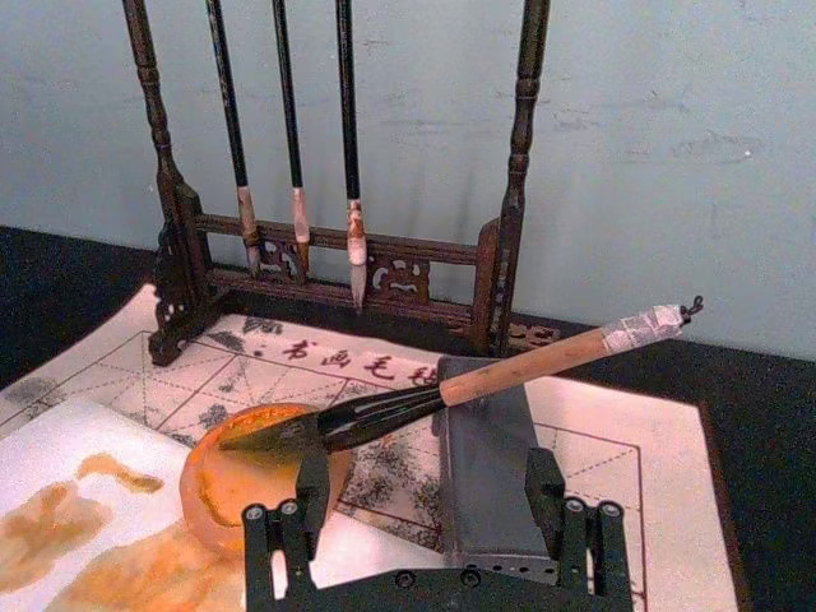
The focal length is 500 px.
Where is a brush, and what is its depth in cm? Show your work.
Position in the image: (355, 421)
Edges: (258, 451), (690, 321)
Apparent size = sqrt((690 - 258)**2 + (451 - 321)**2) = 451 px
True size ~ 22.7 cm
Depth = focal length * true size / apparent size = 500 * 22.7 / 451 = 25.2 cm
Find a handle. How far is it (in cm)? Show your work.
Position in the image: (658, 324)
Edges: (440, 391), (682, 315)
Apparent size = sqrt((682 - 440)**2 + (391 - 315)**2) = 254 px
True size ~ 11.3 cm
Depth = focal length * true size / apparent size = 500 * 11.3 / 254 = 22.2 cm
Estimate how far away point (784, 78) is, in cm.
31.9
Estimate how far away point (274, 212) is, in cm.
50.9
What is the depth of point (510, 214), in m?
0.301
